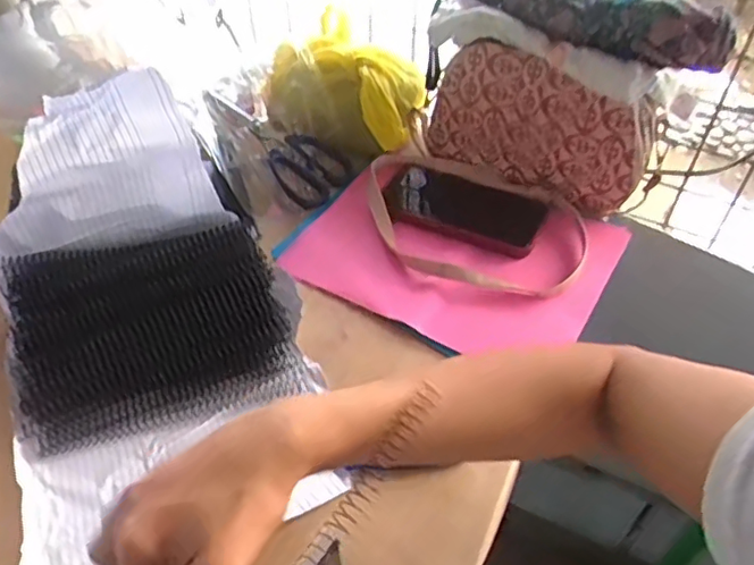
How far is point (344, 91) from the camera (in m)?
0.675
